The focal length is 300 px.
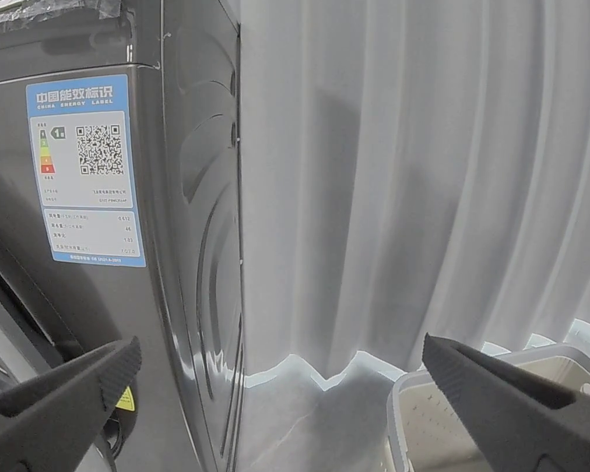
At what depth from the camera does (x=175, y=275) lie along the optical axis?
19.5cm

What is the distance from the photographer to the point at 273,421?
0.689 metres

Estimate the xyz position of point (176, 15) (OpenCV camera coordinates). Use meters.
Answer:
(-0.075, -0.139, 0.153)

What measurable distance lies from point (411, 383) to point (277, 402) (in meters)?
0.451

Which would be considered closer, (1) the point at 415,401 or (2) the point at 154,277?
(2) the point at 154,277

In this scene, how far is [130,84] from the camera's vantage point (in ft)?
0.415

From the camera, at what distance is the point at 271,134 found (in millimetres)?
549

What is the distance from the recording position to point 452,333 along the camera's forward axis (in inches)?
31.81

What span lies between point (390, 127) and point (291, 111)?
0.674 ft

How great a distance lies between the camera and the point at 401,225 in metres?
0.685

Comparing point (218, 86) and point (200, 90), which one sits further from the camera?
point (218, 86)

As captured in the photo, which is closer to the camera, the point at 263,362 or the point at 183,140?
the point at 183,140

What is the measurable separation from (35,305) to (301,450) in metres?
0.654

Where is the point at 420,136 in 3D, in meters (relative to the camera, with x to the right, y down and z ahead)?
(0.264, -0.202, 0.589)

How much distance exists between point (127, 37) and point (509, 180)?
0.756m

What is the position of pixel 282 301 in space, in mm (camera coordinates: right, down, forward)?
(-30, 161, 744)

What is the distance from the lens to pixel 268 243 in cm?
64.6

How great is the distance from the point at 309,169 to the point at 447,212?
0.307m

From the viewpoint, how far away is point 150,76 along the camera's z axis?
134mm

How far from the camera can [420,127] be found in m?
0.582

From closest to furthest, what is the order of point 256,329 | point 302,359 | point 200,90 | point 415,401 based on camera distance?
point 200,90
point 415,401
point 256,329
point 302,359

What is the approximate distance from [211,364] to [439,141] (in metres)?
0.564

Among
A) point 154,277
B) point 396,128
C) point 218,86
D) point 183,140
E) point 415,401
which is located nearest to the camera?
point 154,277
